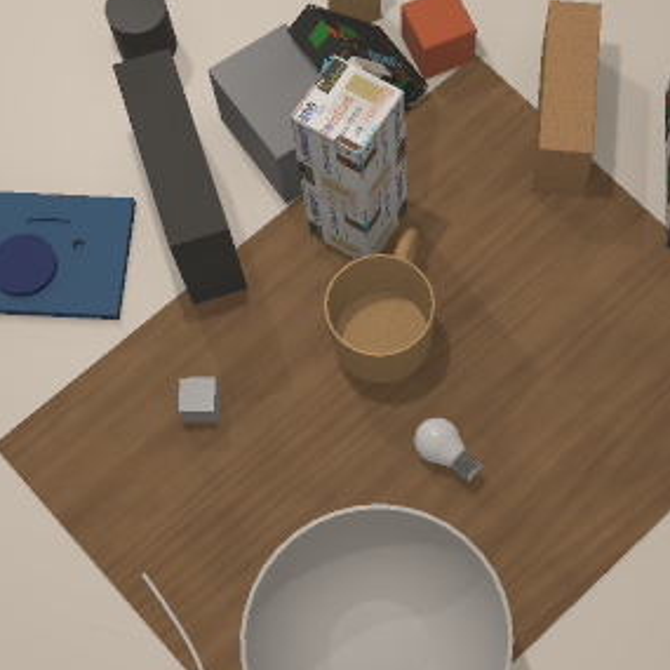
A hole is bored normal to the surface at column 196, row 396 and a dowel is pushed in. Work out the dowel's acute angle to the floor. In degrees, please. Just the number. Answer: 90
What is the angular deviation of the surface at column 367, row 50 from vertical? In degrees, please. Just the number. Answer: 37
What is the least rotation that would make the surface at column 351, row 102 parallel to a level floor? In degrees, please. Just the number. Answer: 0
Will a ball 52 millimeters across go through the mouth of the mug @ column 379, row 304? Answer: Yes
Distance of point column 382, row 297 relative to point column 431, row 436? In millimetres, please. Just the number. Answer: 125
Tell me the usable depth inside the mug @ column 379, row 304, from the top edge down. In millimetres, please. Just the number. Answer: 59
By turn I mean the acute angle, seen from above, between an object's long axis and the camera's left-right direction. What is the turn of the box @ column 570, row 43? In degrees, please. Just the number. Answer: 83
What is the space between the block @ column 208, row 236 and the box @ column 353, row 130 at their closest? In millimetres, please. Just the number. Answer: 58
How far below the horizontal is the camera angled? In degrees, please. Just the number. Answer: 68
